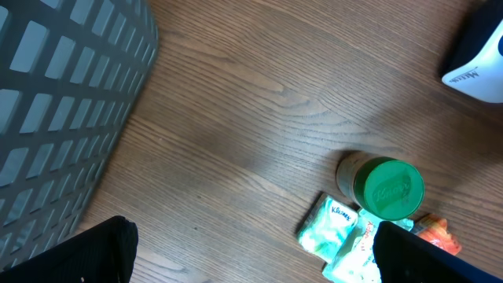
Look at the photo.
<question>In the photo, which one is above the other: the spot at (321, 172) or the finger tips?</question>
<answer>In the photo, the spot at (321, 172) is above the finger tips.</answer>
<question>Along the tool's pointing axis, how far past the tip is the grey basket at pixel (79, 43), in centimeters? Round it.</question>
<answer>Roughly 10 centimeters ahead of the tips.</answer>
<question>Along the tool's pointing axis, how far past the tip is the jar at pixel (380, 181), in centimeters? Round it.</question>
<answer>Roughly 15 centimeters ahead of the tips.</answer>
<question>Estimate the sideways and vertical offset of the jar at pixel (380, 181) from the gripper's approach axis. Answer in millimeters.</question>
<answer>It's 134 millimeters right and 81 millimeters down in the gripper's frame.</answer>
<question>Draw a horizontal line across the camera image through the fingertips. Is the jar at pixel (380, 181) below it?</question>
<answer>No.</answer>
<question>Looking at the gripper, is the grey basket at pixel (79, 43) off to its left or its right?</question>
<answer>It's left for the grey basket at pixel (79, 43).</answer>
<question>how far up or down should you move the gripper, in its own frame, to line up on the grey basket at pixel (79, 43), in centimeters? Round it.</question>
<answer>It's 6 centimeters up in the gripper's frame.</answer>
